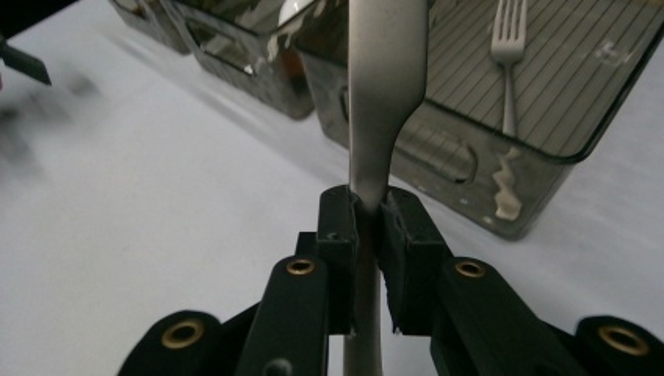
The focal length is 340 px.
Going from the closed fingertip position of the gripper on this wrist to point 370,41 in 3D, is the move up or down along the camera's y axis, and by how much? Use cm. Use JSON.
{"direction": "up", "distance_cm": 4.1}

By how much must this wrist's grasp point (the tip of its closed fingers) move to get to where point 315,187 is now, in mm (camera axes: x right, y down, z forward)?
(-20, -7, 119)

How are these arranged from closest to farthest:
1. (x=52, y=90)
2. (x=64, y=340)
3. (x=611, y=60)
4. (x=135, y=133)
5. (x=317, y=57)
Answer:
(x=317, y=57), (x=64, y=340), (x=611, y=60), (x=135, y=133), (x=52, y=90)

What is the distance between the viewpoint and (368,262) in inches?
3.57

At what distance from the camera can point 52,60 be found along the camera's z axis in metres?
0.421

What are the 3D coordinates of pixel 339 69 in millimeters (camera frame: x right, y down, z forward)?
(4, -62, 178)

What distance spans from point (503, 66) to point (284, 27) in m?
0.166

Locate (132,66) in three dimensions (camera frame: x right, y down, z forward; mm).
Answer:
(-219, -133, 371)

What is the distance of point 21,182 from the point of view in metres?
0.302

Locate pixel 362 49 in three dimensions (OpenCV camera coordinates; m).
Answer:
(0.007, -0.033, 0.081)

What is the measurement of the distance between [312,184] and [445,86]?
0.125 meters

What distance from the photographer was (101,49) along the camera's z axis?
0.410 m

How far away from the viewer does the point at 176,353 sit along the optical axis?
0.165 feet

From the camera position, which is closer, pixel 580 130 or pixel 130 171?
pixel 580 130

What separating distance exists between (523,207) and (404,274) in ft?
0.373

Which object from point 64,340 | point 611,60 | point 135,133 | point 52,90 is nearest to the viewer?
point 64,340

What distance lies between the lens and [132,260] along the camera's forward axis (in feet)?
0.755

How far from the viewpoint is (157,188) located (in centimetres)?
26.2

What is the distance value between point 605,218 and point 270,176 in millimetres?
203

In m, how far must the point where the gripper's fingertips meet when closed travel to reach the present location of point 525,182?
0.081

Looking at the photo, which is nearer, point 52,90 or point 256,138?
point 256,138

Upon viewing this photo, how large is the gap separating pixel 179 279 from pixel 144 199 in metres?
0.081

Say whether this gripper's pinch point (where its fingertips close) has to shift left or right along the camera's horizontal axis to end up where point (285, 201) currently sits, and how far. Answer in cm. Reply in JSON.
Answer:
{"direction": "left", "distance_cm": 4.0}

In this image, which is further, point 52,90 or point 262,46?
point 52,90

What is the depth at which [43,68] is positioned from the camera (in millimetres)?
316

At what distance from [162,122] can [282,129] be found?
0.120 m

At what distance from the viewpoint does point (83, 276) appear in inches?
9.12
